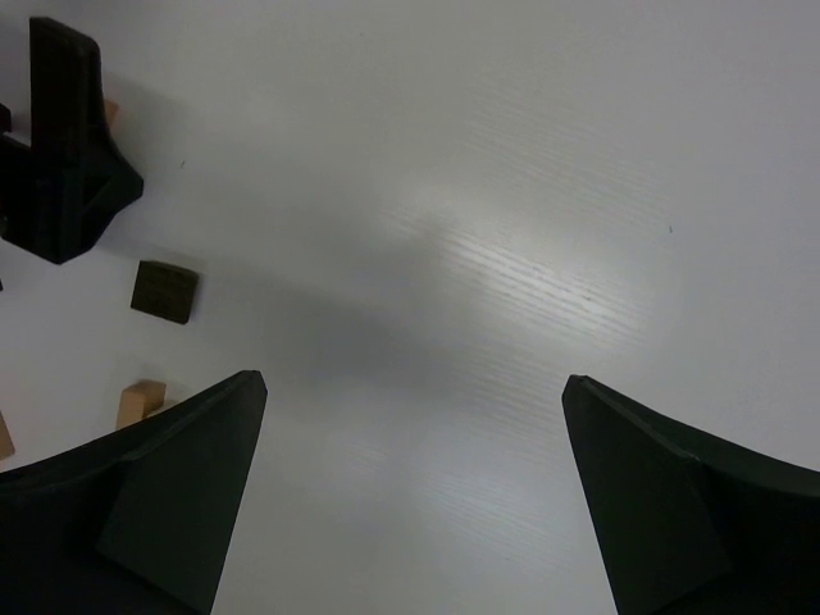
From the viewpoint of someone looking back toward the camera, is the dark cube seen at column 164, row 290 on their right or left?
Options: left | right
right
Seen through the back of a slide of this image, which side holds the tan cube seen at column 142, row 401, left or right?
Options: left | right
right
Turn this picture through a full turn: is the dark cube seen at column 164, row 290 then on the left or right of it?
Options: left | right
left
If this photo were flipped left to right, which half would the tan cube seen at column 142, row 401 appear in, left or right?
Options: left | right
right
